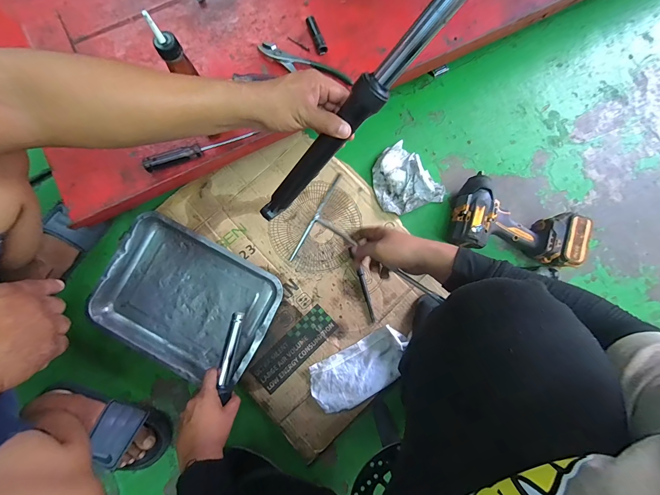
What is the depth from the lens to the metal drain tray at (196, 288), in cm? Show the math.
Edge pixels: (110, 261), (259, 345)
Actual size across the view ≈ 36.0 cm
Size in pixels = √((259 − 110)² + (345 − 261)²) = 171 px
Focal length ≈ 300 px
Distance = focal length × actual size ÷ size in pixels = 300 × 36.0 ÷ 171 = 63.2 cm
